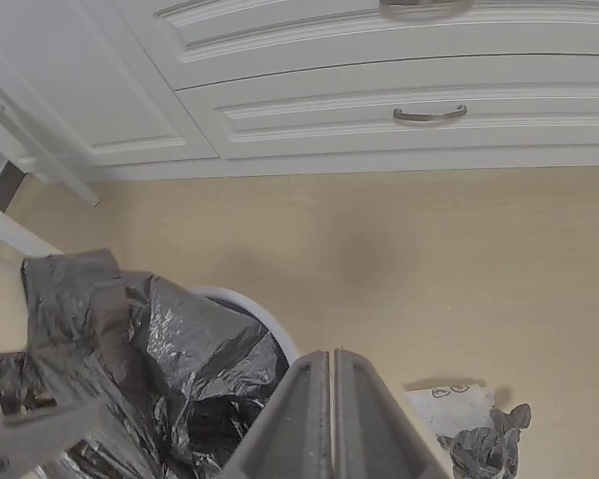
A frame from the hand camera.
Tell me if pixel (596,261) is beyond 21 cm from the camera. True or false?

True

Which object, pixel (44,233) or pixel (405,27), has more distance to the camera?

Pixel (44,233)

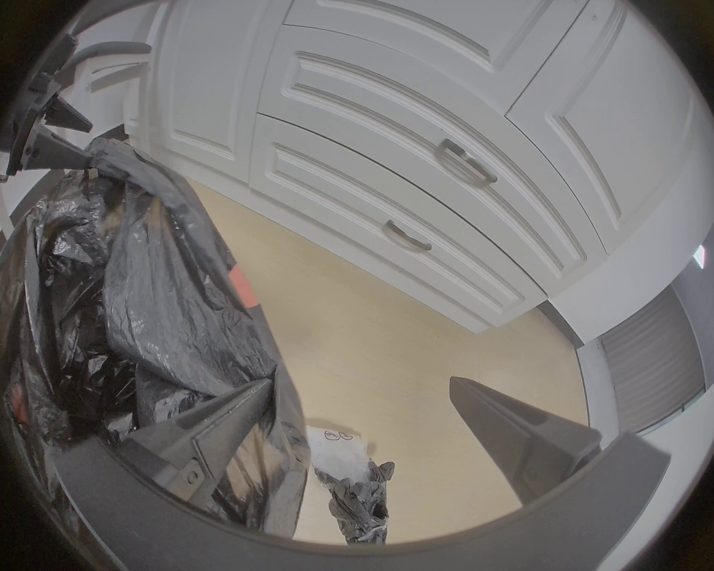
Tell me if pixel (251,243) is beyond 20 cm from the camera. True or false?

True

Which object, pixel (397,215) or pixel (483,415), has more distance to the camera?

Pixel (397,215)

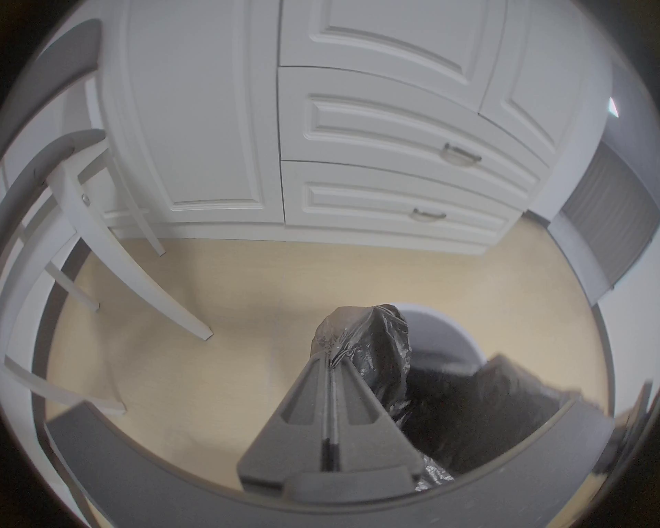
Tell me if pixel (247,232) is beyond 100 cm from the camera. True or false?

False

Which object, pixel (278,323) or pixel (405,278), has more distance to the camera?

Pixel (405,278)

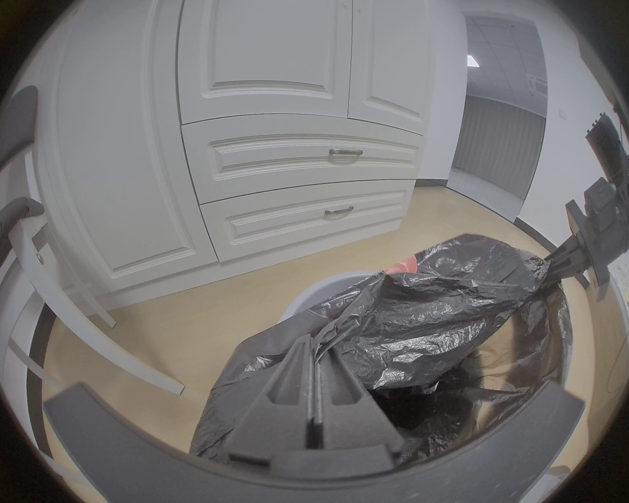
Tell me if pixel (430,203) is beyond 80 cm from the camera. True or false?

True

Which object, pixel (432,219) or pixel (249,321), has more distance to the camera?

Pixel (432,219)

